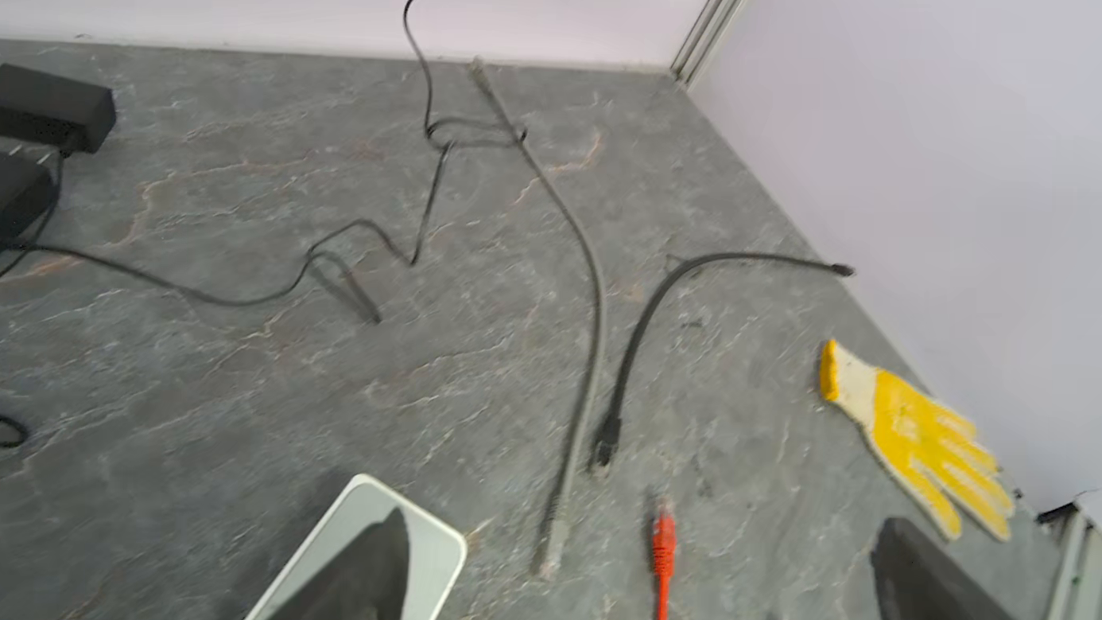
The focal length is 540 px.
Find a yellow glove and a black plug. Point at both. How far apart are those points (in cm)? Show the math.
Yellow glove: pixel (918, 437), depth ~ 53.3 cm
Black plug: pixel (33, 105), depth ~ 31.0 cm
Gap across the image ~ 68.0 cm
Depth gap = 53.3 - 31.0 = 22.3 cm
Distance = sqrt(gap across the image**2 + depth gap**2) = sqrt(68.0**2 + 22.3**2) = 71.6 cm
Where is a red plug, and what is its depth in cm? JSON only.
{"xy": [664, 532], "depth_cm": 34.3}
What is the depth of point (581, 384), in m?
0.40
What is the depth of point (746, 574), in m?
0.37
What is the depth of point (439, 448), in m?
0.32
